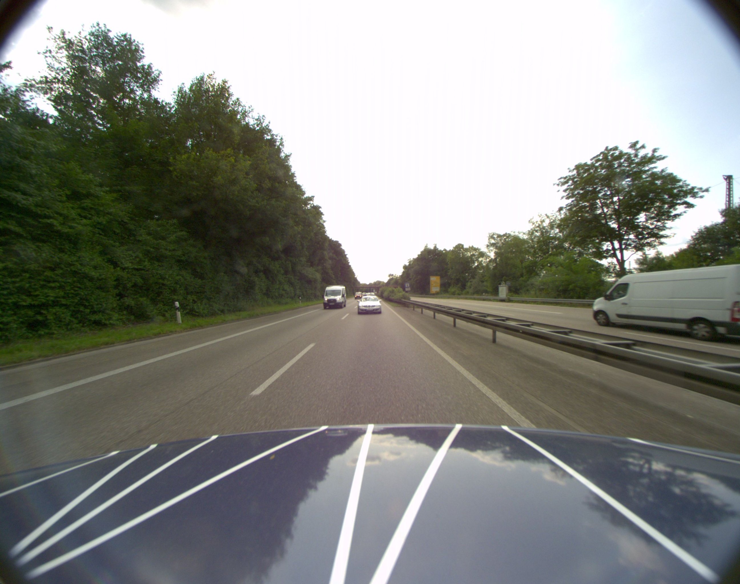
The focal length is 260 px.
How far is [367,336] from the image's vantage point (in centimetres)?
1005

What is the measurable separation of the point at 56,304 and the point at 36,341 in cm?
135

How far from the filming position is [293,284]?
1506 inches

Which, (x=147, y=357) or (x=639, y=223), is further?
(x=639, y=223)

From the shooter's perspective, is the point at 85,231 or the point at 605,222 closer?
the point at 85,231

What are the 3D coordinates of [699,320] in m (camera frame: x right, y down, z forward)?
(10.73, 0.84, 8.51)

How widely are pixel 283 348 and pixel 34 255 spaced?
358 inches

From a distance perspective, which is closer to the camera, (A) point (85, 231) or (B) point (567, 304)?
(A) point (85, 231)

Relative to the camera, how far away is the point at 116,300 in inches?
463

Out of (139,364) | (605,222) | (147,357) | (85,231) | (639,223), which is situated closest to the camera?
(139,364)

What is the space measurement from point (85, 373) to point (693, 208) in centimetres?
3348

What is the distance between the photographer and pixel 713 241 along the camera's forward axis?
100.0 feet

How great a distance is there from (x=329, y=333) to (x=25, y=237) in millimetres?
10644

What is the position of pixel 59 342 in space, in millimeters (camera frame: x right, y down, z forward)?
(-10260, 1558, 8548)

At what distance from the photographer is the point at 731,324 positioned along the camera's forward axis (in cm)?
774

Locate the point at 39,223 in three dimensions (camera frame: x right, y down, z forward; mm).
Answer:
(-12014, -2594, 9412)

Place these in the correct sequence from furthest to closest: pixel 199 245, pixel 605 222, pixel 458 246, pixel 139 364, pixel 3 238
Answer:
1. pixel 458 246
2. pixel 605 222
3. pixel 199 245
4. pixel 3 238
5. pixel 139 364

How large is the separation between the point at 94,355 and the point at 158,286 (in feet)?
23.2

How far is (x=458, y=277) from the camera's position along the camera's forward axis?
226 feet

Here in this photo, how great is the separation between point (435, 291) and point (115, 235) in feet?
244

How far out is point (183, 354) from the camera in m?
7.75

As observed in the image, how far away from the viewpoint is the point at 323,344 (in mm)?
8780

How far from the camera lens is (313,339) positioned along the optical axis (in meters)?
9.82
